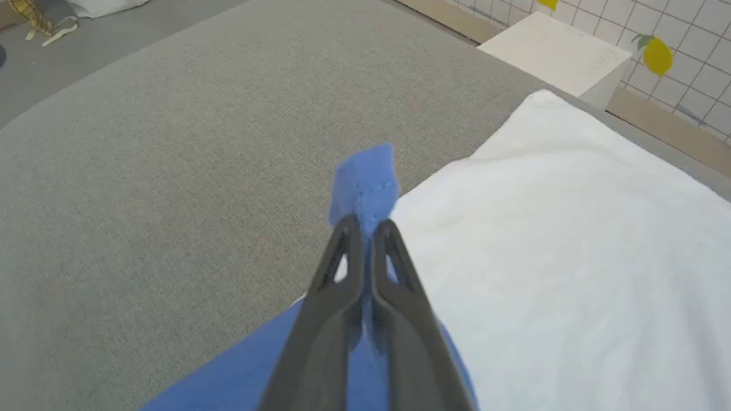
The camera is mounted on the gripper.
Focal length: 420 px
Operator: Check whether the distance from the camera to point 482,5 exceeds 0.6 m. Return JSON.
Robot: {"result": true}
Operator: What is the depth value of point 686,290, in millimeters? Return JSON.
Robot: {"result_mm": 280}
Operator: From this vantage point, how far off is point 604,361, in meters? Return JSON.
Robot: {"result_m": 0.25}
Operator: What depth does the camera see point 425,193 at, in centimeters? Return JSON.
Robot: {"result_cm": 33}
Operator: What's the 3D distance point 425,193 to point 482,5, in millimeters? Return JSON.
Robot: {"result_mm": 865}
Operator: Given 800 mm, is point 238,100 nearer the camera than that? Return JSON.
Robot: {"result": true}
